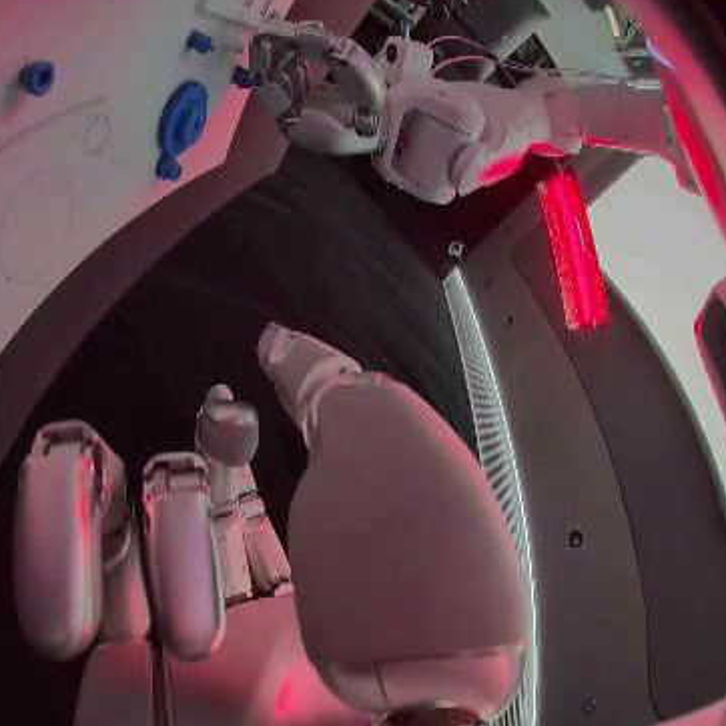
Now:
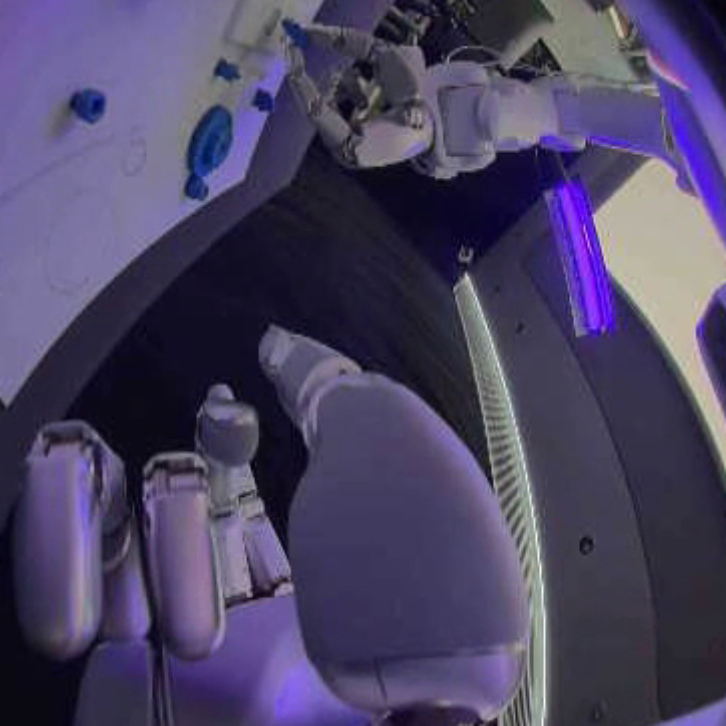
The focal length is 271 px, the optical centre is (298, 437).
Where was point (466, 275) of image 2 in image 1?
[456, 269]
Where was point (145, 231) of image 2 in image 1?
[112, 215]
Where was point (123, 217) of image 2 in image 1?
[85, 200]
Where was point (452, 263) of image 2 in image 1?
[442, 257]
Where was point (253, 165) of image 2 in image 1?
[234, 146]
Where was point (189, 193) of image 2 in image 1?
[160, 173]
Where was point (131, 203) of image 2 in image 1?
[93, 184]
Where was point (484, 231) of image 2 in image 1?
[474, 225]
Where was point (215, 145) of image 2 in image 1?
[189, 122]
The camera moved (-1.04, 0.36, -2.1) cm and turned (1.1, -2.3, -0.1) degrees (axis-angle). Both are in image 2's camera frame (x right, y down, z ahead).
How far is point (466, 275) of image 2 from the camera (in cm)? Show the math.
Match in image 1: (456, 269)
Lens distortion: too large to triangulate
Estimated depth ≈ 241.4 cm
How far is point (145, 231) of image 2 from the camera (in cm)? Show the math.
Match in image 1: (112, 215)
Lens distortion: too large to triangulate
Estimated depth ≈ 19.9 cm
